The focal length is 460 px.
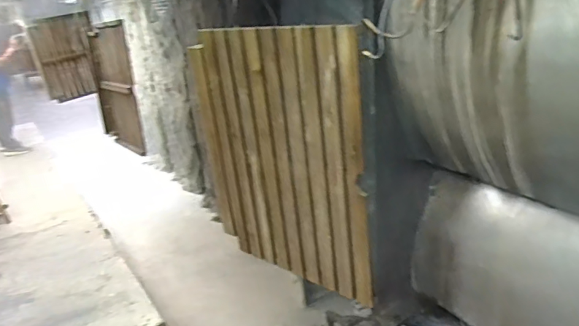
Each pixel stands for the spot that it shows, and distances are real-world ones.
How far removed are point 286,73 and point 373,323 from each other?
5.976ft

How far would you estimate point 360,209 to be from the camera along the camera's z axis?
1.16 metres

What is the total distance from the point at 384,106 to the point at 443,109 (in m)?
0.31

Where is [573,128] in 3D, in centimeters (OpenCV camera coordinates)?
(90.1, -11.0, 145.1)

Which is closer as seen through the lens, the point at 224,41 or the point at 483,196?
the point at 224,41

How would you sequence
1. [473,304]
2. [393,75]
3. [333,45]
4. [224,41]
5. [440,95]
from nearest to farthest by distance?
[333,45] < [224,41] < [440,95] < [393,75] < [473,304]

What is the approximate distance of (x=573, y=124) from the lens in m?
1.45

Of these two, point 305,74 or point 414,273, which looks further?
point 414,273

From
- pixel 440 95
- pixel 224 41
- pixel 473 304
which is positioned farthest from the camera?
pixel 473 304

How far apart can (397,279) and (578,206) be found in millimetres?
1042

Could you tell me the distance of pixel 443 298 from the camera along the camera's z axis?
2.41 m

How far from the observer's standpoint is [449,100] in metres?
1.84

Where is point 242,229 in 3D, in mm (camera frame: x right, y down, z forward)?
(-159, 226, 1552)

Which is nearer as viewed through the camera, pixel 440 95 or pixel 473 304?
pixel 440 95

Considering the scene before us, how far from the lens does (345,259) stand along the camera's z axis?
4.115ft

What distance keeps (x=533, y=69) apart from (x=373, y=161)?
3.012 feet

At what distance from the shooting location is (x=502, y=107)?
64.44 inches

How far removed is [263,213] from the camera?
144.1cm

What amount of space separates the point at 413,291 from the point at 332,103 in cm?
172.2

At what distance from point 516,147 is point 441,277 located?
0.99m

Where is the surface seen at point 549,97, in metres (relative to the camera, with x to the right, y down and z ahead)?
(0.840, -0.211, 1.475)

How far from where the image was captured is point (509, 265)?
213.6cm

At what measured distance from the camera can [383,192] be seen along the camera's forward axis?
2340mm
